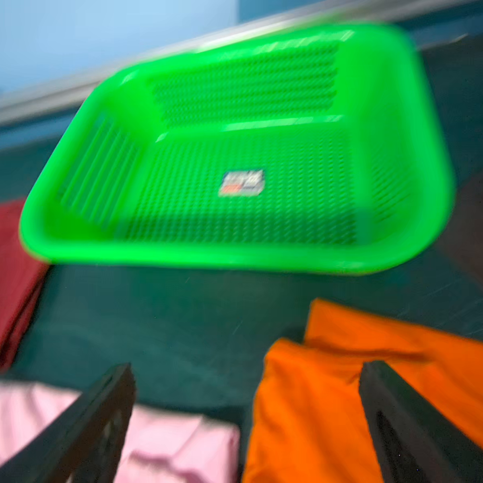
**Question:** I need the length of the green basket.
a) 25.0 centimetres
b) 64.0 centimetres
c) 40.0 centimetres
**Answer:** c

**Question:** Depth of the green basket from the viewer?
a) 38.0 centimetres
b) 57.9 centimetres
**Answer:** a

